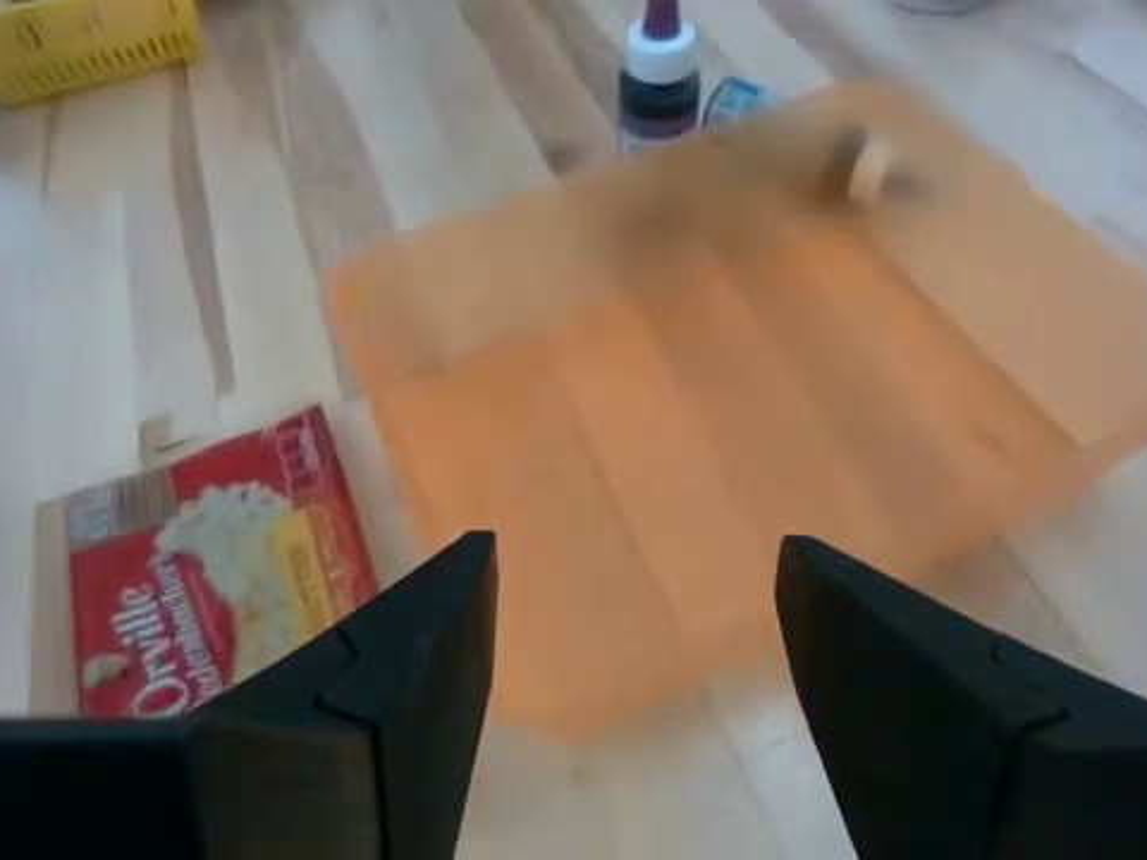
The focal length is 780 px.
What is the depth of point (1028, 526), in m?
0.28
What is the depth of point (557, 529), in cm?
29.4
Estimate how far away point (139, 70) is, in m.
0.48
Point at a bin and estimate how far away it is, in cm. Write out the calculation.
Location: (639, 646)
Edges: (415, 523), (1116, 249)
Span in pixels = sqrt((1116 - 415)^2 + (523 - 249)^2) = 753 px
Physical span: about 26.9 cm
Depth = focal length * physical span / span in pixels = 780 * 26.9 / 753 = 27.9 cm
